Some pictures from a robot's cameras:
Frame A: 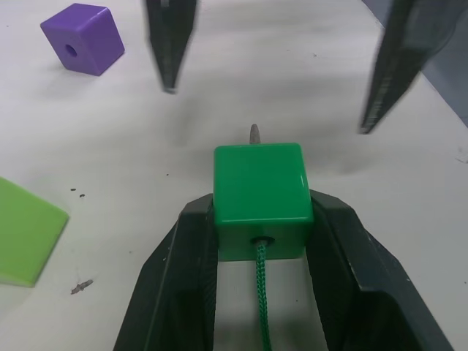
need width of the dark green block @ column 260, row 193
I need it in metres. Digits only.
0.027
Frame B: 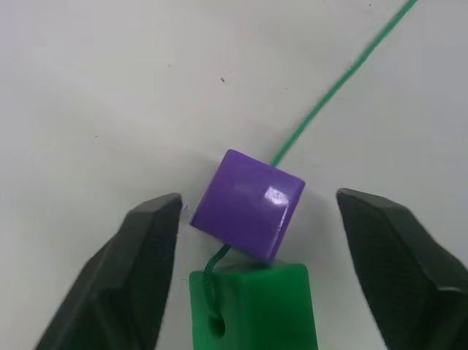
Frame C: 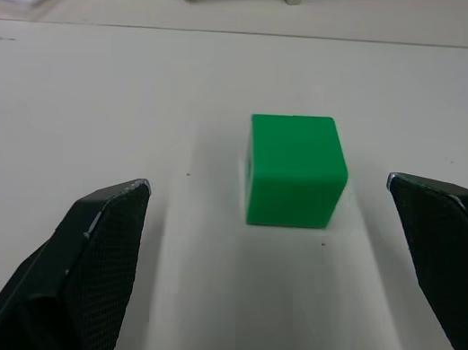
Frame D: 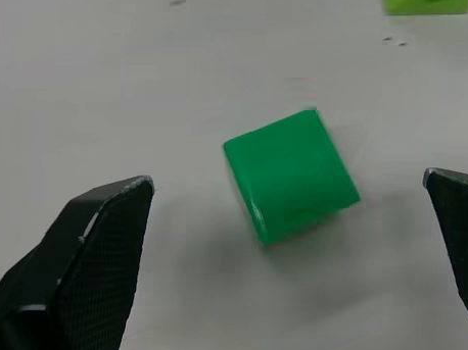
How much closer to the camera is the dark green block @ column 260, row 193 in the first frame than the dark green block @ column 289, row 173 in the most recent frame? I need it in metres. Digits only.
0.029
